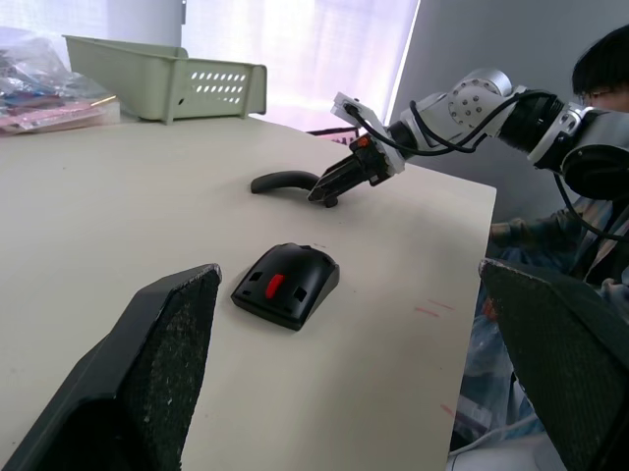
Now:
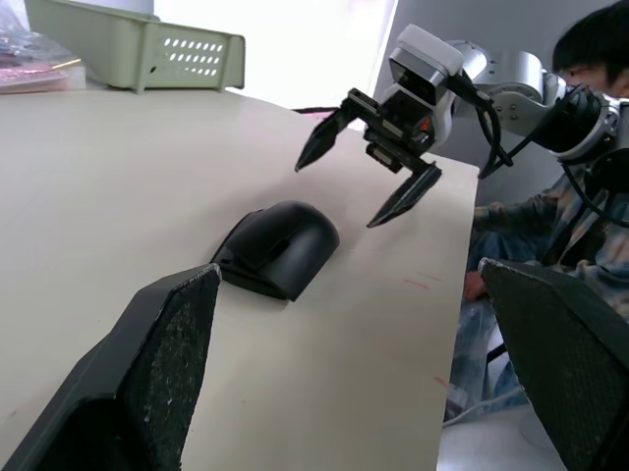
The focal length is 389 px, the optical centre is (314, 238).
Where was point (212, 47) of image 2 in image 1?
[236, 77]
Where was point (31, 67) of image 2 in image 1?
[73, 106]
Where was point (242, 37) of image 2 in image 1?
[264, 67]
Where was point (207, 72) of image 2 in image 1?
[231, 100]
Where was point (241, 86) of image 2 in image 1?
[263, 112]
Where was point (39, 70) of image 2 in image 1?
[80, 108]
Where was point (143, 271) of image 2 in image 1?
hidden
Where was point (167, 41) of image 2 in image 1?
[194, 75]
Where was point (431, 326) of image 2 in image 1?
[438, 355]
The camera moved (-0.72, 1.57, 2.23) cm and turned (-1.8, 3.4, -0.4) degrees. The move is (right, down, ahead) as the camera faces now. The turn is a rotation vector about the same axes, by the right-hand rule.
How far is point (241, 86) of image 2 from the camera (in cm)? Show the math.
Match in image 1: (263, 112)
Lens distortion: small
With the camera's turn undone = (263, 112) rotated by (1.8, -3.4, 0.4) degrees = (240, 97)
Disparity in y = 97 − 86 = 11 px
Pixels from centre = 97 − 238 = -141 px
Depth = (focal length × move down − pixels from centre × move ahead) / disparity = (389 × 1.57 − (-141) × 2.23) / 11 = (610.73 − (-314.43)) / 11 = 925.16 / 11 = 84.1 cm
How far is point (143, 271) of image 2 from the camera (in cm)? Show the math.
Match in image 1: hidden, so can't triangulate
Estimated depth ≈ 23.2 cm
